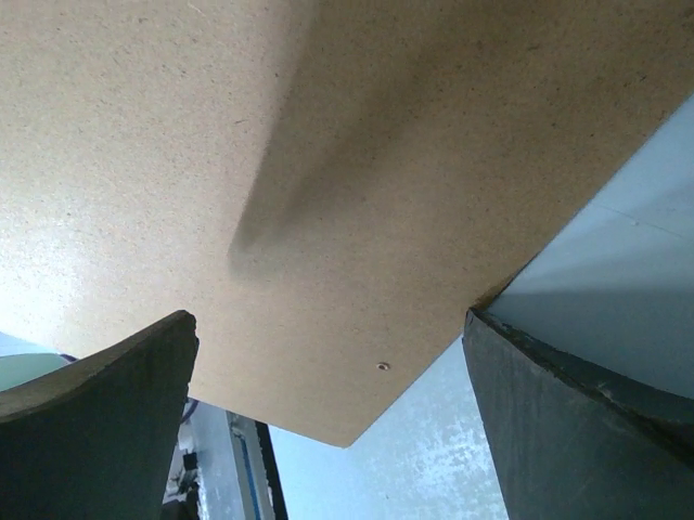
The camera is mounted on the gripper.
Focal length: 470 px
In this image, the depth of the surface at (175, 410) is roughly 12.7 centimeters.
The camera is separated from the surface at (606, 457) by 7.4 centimeters.
Looking through the camera, the surface at (639, 251) is about 10.2 centimeters away.
The estimated depth of the surface at (570, 202) from the camera is 11.3 centimeters.
The estimated depth of the surface at (415, 172) from the camera is 11.9 centimeters.
Between the surface at (402, 119) and the surface at (580, 485), the more distant from the lens is the surface at (402, 119).
In the real scene, the surface at (175, 410) and the surface at (606, 457) are separated by 10.3 centimeters, point to point.
The surface at (415, 172) lies at a distance from the surface at (639, 251) of about 5.3 centimeters.
